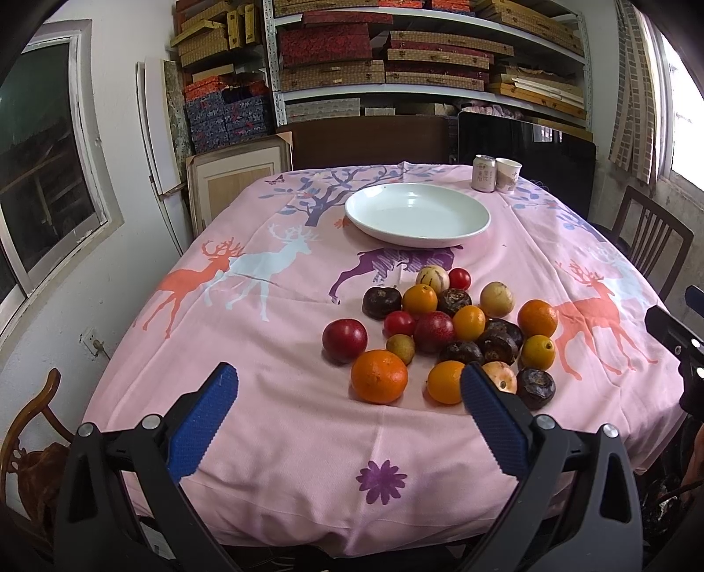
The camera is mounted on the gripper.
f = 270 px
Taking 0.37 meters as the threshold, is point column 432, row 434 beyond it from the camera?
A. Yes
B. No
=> B
